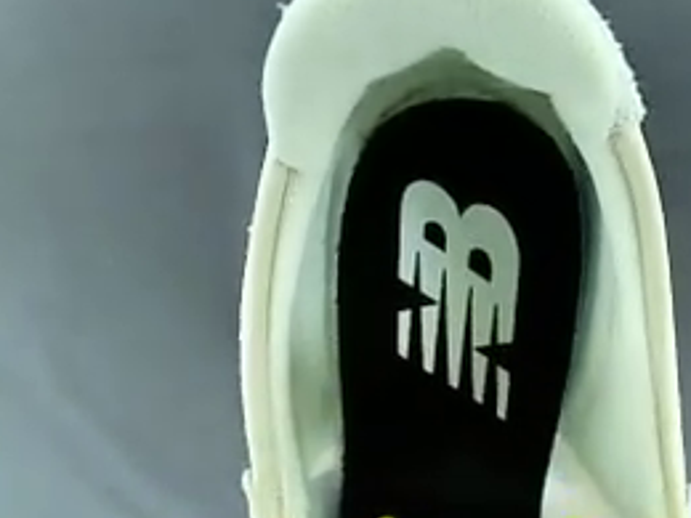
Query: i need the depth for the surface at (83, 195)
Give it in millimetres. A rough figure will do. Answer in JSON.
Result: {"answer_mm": 203}
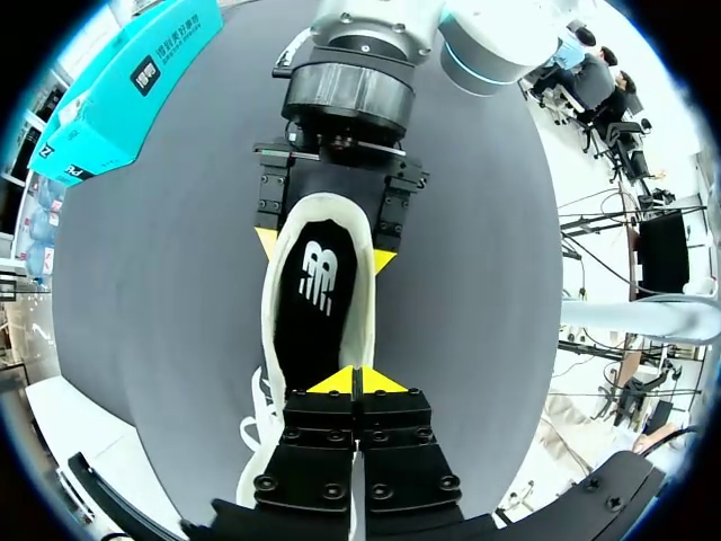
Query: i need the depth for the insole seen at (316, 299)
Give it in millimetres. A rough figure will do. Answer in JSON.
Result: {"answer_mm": 197}
